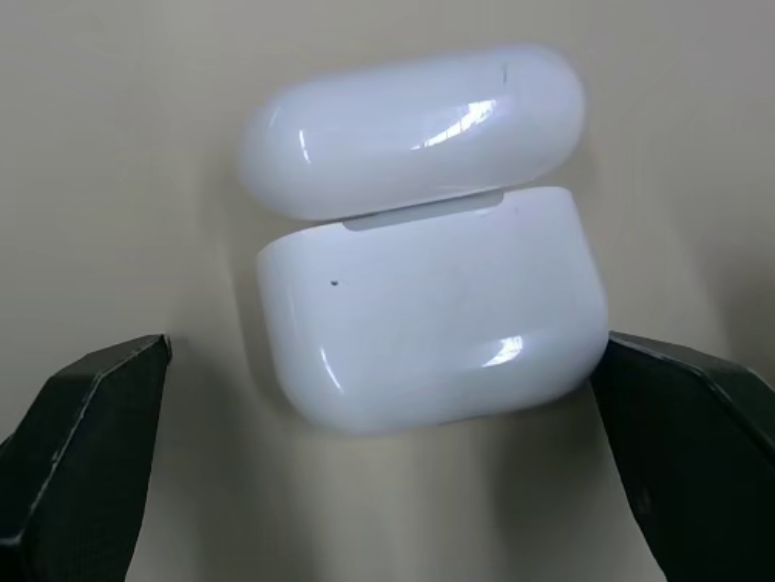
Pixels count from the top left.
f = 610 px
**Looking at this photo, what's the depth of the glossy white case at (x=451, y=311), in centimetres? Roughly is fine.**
8 cm

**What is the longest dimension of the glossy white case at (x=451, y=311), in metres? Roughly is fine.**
0.05 m

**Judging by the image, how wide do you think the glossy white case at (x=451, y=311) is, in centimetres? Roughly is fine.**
3 cm

